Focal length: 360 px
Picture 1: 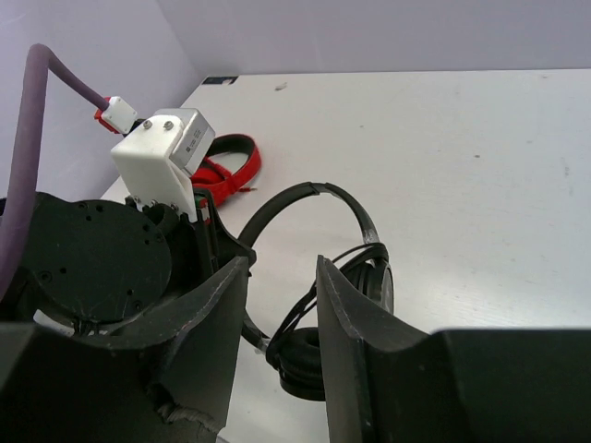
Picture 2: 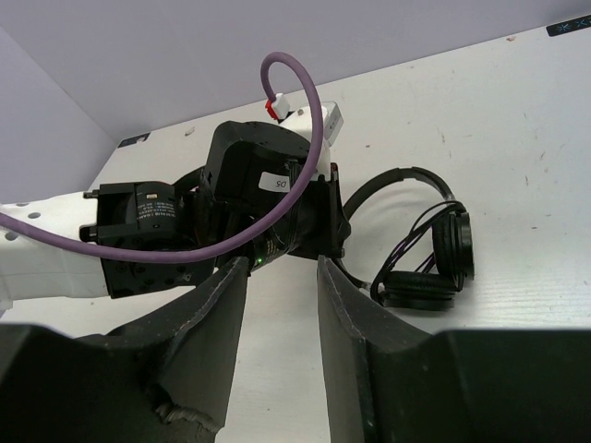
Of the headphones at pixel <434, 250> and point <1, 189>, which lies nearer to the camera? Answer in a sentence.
The headphones at pixel <434, 250> are nearer the lens.
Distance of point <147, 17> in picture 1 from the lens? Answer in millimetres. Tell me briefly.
Estimated at 832 mm.
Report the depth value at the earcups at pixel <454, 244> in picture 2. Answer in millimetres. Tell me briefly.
About 344 mm.
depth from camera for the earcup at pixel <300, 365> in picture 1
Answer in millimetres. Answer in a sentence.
It's about 257 mm away.
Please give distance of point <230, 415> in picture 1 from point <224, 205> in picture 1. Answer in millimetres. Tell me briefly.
Close to 346 mm.
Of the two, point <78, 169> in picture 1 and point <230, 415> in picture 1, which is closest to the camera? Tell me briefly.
Closer: point <230, 415> in picture 1
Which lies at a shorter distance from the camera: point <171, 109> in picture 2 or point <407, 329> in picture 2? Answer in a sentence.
Pretty sure it's point <407, 329> in picture 2.
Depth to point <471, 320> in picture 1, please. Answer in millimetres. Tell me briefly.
Somewhere near 399 mm.
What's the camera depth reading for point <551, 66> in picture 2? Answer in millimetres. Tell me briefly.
Close to 515 mm.
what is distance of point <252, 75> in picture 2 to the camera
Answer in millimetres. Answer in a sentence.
The camera is 759 mm from point <252, 75> in picture 2.
